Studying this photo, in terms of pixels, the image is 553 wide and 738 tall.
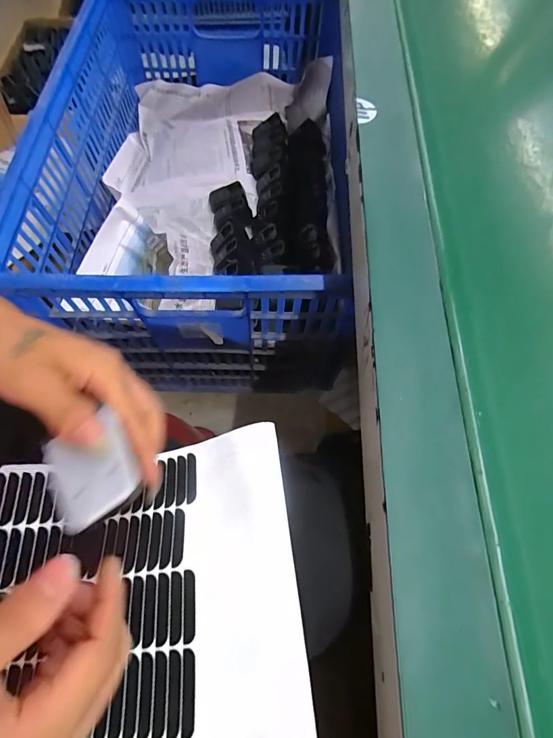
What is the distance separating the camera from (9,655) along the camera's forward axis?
0.175 m

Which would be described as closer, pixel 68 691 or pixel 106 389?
pixel 68 691

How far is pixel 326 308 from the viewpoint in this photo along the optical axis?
451 mm

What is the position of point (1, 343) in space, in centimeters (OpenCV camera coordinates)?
(-17.2, -1.8, 22.4)

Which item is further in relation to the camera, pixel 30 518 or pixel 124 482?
pixel 30 518

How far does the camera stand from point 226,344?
0.561 m

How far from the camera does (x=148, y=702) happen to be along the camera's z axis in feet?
0.778

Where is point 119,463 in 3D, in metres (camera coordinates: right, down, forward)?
(-0.092, 0.051, 0.220)

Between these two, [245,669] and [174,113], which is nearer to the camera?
[245,669]

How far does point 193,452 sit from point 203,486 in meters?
0.029

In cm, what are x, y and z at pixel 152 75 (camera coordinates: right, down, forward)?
(-27.0, -64.1, 72.9)

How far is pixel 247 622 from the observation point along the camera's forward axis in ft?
0.796

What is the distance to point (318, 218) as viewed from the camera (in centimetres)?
61.8

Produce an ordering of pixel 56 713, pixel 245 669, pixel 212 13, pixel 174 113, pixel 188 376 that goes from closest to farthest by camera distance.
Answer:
1. pixel 56 713
2. pixel 245 669
3. pixel 188 376
4. pixel 174 113
5. pixel 212 13

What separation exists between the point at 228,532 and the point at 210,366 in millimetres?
396

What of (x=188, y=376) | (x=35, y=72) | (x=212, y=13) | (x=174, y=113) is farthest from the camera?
(x=35, y=72)

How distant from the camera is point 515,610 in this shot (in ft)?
0.733

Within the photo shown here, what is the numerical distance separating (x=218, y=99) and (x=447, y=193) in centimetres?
81.7

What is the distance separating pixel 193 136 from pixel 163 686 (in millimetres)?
834

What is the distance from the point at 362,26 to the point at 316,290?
16.54 inches

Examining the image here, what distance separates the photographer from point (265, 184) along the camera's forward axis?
64.8 centimetres

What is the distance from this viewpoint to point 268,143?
2.162ft

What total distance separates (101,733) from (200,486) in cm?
13.8
